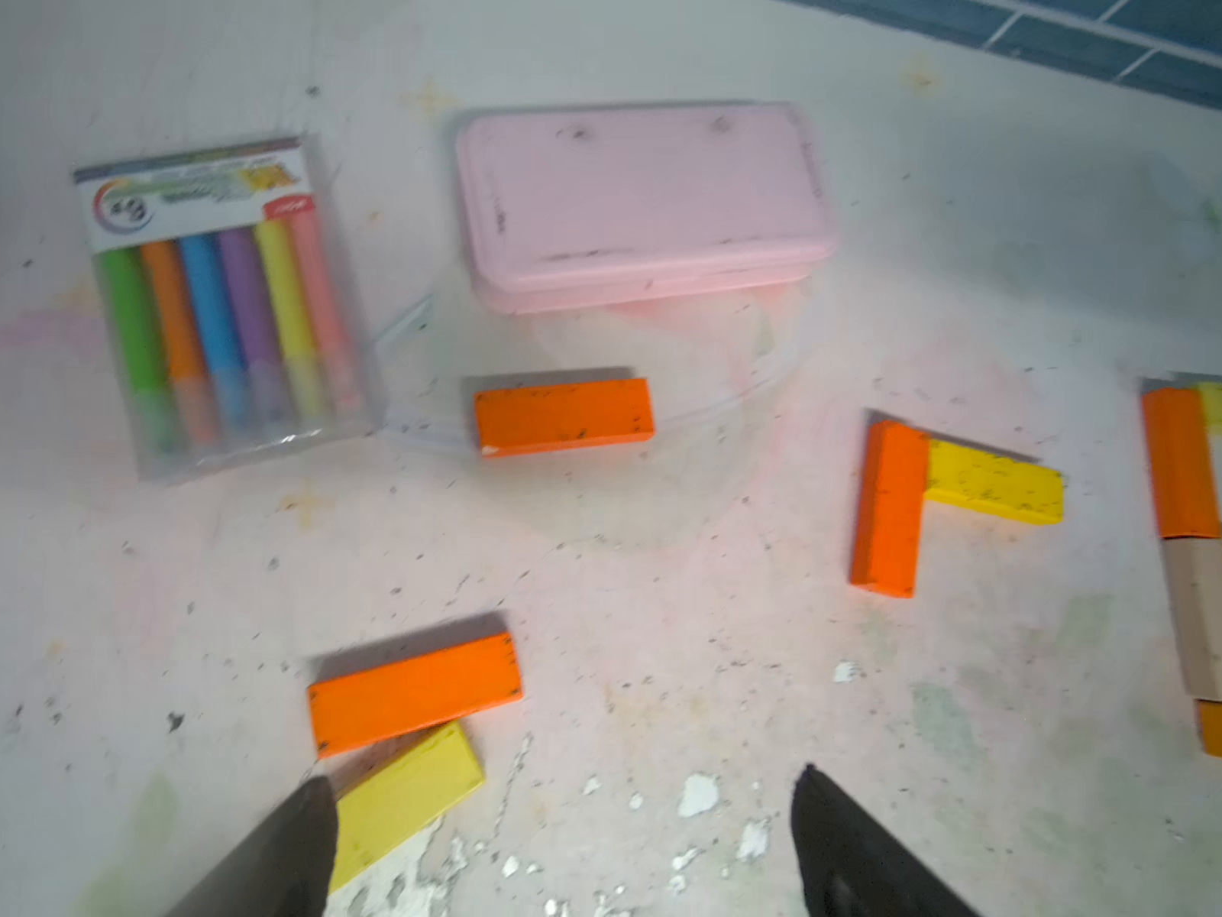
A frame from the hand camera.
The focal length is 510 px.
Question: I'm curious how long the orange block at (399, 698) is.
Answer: 8.8cm.

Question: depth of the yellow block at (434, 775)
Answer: 22.0cm.

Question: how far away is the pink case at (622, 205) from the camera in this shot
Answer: 25.1cm.

